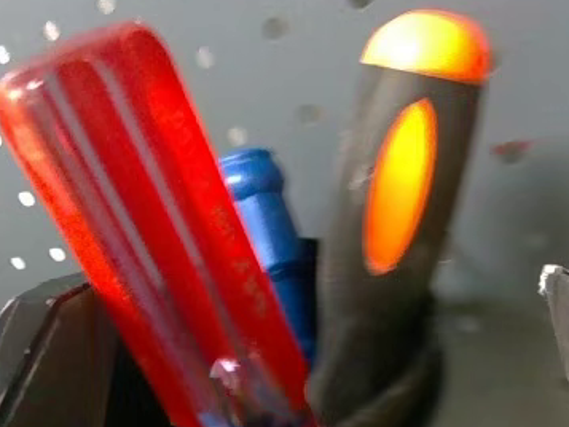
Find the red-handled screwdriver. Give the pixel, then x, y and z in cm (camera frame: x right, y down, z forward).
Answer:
[150,249], at (-1.9, 0.5, 8.9)

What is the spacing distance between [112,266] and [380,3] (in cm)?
9.9

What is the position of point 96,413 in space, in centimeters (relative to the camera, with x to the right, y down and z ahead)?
(-2.7, 2.9, 8.9)

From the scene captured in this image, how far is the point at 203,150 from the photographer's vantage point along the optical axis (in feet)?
0.306

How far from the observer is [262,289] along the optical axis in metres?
0.101

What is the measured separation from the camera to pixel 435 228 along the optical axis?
0.367 ft

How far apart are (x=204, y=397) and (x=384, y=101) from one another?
0.059m

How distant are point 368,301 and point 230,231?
1.27 inches

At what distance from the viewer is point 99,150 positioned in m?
0.083

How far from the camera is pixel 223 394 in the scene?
10.3 cm

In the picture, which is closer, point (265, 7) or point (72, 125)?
point (72, 125)

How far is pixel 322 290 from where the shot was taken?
0.123 meters

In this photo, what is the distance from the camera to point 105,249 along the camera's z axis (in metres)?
0.085

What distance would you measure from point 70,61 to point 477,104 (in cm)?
6.6

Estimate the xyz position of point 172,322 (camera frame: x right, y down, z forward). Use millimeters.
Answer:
(-17, 17, 97)

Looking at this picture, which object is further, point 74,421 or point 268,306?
point 268,306

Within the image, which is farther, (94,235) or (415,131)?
(415,131)

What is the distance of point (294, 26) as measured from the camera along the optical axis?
16.3 cm
